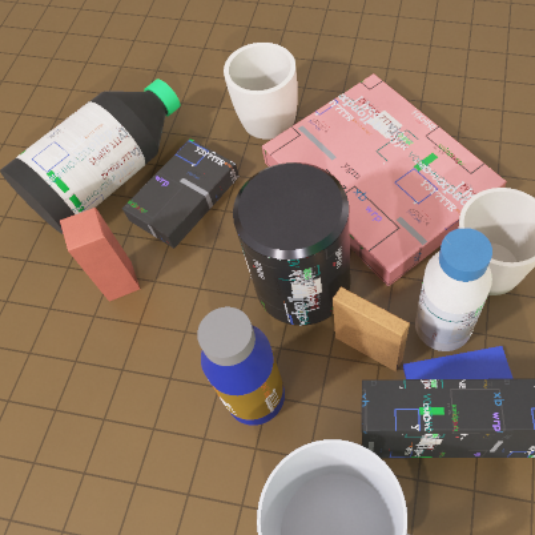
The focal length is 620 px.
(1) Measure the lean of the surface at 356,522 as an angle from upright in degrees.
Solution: 90
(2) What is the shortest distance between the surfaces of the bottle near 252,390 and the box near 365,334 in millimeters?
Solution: 50
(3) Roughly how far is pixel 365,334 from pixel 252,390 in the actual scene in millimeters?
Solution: 91
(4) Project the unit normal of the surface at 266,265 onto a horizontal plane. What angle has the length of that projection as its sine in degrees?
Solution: 90
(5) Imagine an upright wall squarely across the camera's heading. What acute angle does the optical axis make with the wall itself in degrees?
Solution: 29
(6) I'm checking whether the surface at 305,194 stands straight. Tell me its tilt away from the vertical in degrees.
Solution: 90
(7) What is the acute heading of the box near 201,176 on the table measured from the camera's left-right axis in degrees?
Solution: 53
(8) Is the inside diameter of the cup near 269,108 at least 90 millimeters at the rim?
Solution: nope
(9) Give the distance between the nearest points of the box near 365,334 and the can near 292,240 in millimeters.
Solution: 11
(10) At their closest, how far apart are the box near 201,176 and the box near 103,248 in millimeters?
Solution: 28
